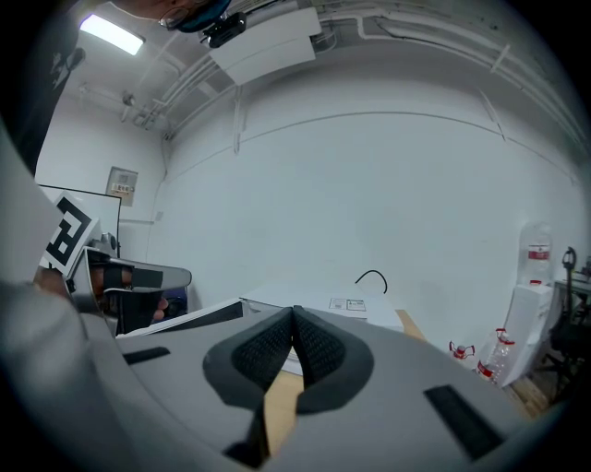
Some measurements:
What distance separates point [363, 317] from the camera (m)?
=> 0.252
Which is nearer in depth, point [238, 203] or point [196, 139]?
=> point [238, 203]
What is the depth separation between point [329, 121] and point [202, 245], the farther of the two (m)?
=> 0.354
Estimate depth: point [258, 225]. Use m.
=> 0.972
